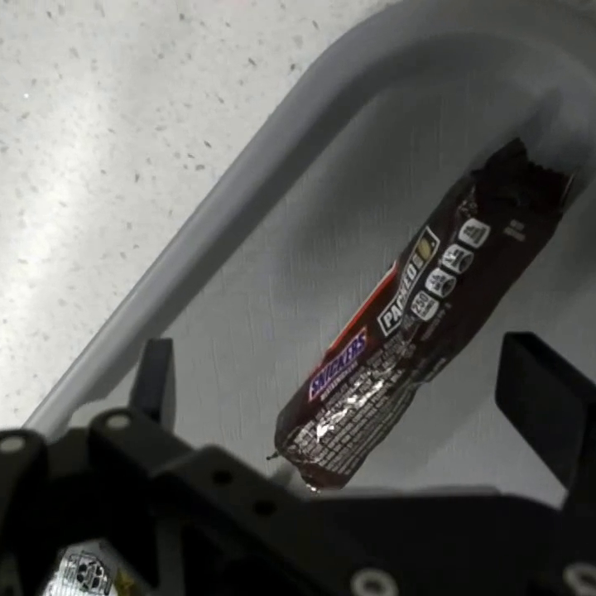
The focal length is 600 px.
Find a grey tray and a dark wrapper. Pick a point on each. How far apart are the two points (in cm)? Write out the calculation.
Grey tray: at (459, 73), depth: about 18.1 cm
Dark wrapper: at (480, 238), depth: about 17.2 cm
Difference in the image plane: about 5.0 cm
Depth difference = 18.1 - 17.2 = 0.9 cm
Distance = sqrt(difference in the image plane^2 + depth difference^2) = sqrt(5.0^2 + 0.9^2) = 5.1 cm
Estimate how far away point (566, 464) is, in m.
0.125
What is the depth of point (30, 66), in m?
0.205
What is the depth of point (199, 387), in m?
0.246
